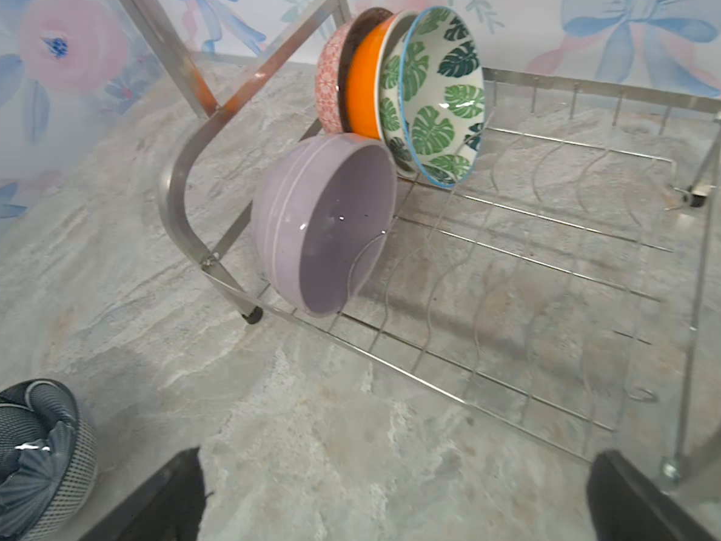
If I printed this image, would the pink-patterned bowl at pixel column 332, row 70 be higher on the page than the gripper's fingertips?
yes
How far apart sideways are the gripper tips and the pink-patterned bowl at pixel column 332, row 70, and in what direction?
left by 4.2 cm
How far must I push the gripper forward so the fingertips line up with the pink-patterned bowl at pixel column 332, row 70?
25.0 cm
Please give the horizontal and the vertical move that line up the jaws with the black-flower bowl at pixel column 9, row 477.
left by 28.5 cm and down by 19.8 cm
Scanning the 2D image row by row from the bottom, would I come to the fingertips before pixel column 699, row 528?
no
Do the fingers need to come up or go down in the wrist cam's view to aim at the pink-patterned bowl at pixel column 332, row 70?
up
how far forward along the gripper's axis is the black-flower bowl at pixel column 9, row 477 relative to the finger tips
13.6 cm
